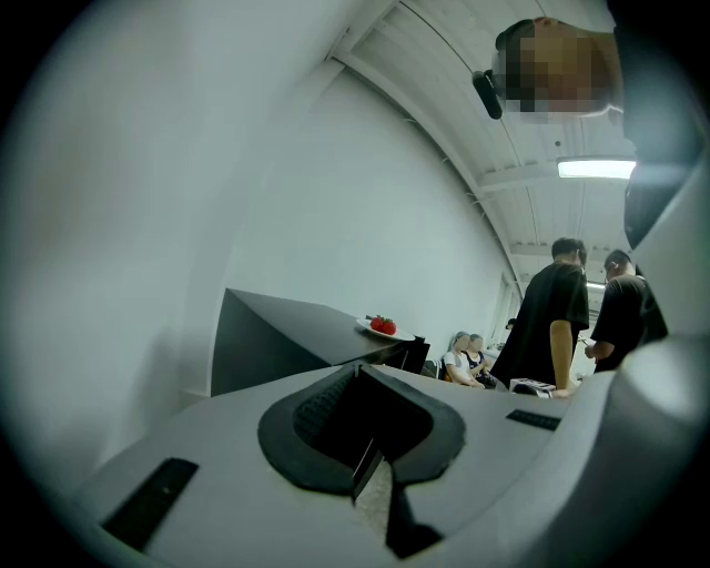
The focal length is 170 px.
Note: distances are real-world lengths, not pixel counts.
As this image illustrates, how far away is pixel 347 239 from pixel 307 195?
1.148ft

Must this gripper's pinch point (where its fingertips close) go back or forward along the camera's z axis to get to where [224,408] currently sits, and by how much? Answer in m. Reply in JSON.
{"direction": "back", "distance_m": 0.061}

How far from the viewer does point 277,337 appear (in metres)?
0.20

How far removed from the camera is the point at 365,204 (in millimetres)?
1051

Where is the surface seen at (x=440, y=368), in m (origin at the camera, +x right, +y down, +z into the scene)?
(0.959, 0.954, 1.631)

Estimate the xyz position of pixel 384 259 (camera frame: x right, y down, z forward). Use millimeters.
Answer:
(211, -174, 1173)

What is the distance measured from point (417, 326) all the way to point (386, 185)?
1203mm

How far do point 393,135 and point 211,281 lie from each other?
1616mm

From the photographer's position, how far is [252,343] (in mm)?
239

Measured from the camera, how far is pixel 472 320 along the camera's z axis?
6.525 ft

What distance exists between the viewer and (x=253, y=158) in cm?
67.7

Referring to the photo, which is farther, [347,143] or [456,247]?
[456,247]

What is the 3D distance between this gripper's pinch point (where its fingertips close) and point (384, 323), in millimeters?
279

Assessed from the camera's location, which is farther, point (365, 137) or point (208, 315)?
point (365, 137)

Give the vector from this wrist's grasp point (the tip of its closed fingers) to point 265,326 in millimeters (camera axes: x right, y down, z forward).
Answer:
(-136, 9, 110)

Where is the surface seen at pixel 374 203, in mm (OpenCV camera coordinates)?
(135, -550, 1082)

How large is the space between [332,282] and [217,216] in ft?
2.33

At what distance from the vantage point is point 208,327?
677 millimetres

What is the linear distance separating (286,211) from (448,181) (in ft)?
5.34

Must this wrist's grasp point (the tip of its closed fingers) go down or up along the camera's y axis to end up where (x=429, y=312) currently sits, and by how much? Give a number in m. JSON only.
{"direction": "down", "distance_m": 0.221}

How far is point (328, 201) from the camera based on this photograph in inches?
36.86

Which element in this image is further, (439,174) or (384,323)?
(439,174)

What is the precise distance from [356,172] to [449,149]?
1080mm

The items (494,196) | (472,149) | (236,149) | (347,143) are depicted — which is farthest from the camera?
(494,196)

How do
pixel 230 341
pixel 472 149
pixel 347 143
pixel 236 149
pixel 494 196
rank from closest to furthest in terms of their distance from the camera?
1. pixel 230 341
2. pixel 236 149
3. pixel 347 143
4. pixel 472 149
5. pixel 494 196

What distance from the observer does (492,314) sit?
235.0 centimetres

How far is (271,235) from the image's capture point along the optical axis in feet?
2.66
